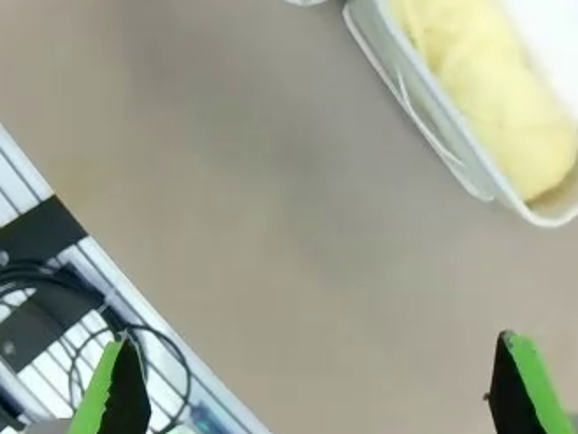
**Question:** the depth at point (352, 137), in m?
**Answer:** It's about 0.537 m away.

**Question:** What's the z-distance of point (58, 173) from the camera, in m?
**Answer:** The camera is 0.533 m from point (58, 173).

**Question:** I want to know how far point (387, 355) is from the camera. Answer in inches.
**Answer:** That's 22.7 in.

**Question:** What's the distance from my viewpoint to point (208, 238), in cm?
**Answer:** Approximately 55.0 cm.

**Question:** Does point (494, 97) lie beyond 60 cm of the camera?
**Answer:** no

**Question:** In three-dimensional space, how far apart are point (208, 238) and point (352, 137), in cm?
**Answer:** I get 15.1 cm.

